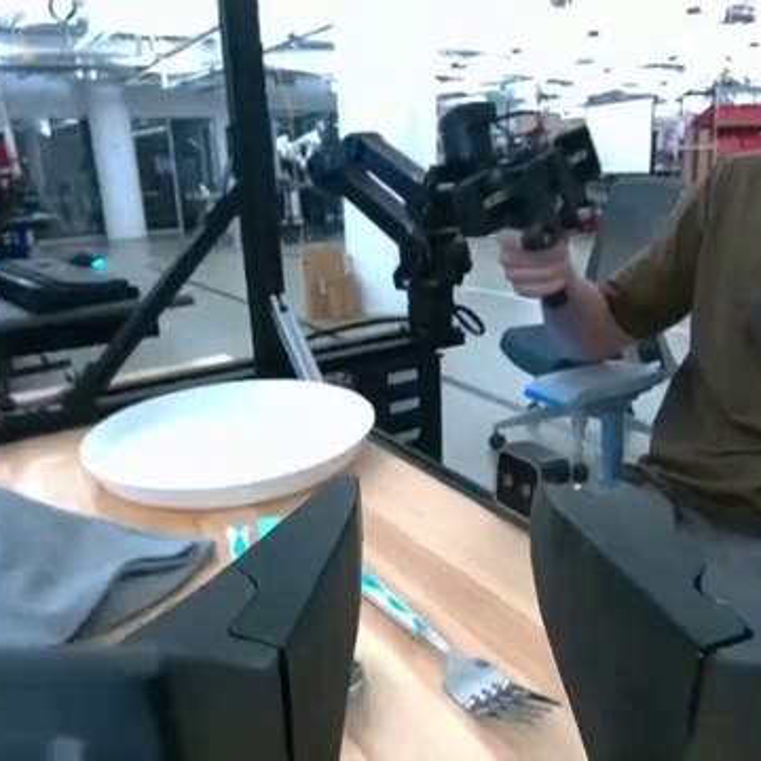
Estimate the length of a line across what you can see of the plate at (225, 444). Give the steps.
Actual span ≈ 24.4 cm
Edges: (83, 463), (371, 427)
Span in the image = √((371 − 83)² + (463 − 427)²) = 290 px
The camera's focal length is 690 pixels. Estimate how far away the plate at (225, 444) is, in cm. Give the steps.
Depth = focal length × actual span ÷ span in the image = 690 × 24.4 ÷ 290 = 58.1 cm
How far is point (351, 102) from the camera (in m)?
3.867
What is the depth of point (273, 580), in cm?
7.1
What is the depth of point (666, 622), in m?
0.064
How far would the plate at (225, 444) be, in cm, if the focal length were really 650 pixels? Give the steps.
Depth = focal length × actual span ÷ span in the image = 650 × 24.4 ÷ 290 = 54.7 cm
